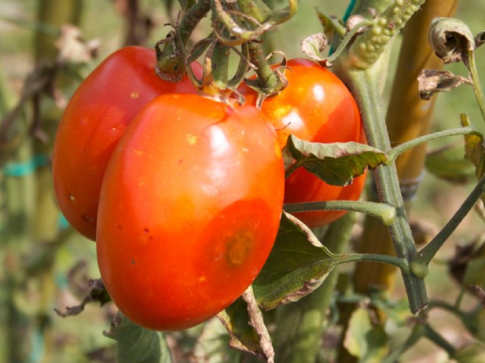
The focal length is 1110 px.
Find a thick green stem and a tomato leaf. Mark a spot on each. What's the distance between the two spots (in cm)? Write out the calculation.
Thick green stem: at (386, 174), depth ≈ 37.2 cm
Tomato leaf: at (334, 159), depth ≈ 34.9 cm
Offset in the image plane ≈ 2.0 cm
Depth offset = 37.2 − 34.9 = 2.3 cm
Total distance = √(offset in the image plane² + depth offset²) = √(2.0² + 2.3²) = 3.0 cm
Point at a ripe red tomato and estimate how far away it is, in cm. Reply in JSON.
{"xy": [188, 210], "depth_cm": 32.3}
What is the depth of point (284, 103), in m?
0.37
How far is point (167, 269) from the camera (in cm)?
32.7
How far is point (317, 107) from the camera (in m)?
0.37
